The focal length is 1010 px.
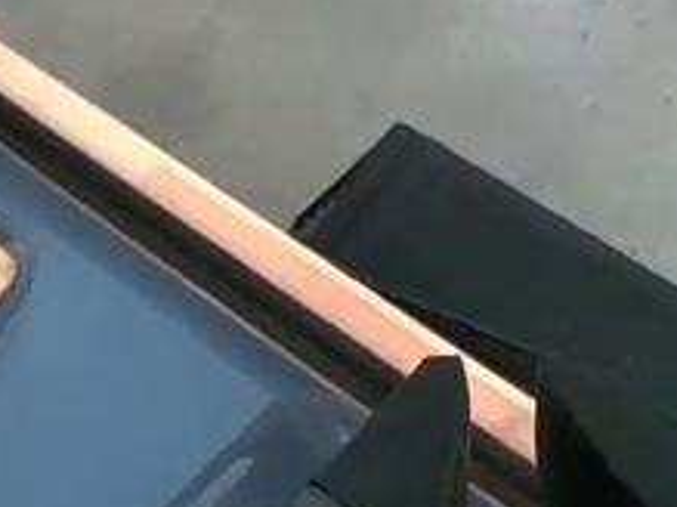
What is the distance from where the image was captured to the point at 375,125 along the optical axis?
1411 mm

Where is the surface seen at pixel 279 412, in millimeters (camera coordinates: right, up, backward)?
(-25, -70, -450)

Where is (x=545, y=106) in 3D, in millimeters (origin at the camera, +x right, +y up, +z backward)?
(289, 205, -1380)

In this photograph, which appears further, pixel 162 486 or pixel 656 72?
pixel 656 72

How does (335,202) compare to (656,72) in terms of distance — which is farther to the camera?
(656,72)

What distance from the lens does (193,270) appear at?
1.567ft

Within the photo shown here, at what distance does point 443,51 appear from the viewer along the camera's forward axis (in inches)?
56.45

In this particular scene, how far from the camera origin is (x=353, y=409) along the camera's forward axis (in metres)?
0.444

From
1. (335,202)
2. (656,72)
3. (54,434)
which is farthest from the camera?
(656,72)

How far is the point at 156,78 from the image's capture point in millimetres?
1494

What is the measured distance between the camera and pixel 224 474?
446 millimetres

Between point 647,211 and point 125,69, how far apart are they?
2.559 feet

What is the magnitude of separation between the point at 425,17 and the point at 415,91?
0.401 feet

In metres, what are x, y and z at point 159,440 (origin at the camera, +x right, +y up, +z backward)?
(-0.078, -0.083, -0.456)

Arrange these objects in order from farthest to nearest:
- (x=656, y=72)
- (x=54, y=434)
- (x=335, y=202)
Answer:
1. (x=656, y=72)
2. (x=335, y=202)
3. (x=54, y=434)

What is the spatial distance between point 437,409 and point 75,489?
1.304 feet

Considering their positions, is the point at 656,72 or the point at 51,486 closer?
the point at 51,486

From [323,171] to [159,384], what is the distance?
0.953 metres

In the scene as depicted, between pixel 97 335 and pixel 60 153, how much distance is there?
0.309ft

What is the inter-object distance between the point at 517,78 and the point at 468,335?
0.679m

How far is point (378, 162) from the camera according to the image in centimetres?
90.3

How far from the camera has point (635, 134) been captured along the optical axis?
1344mm

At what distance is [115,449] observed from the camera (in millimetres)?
459
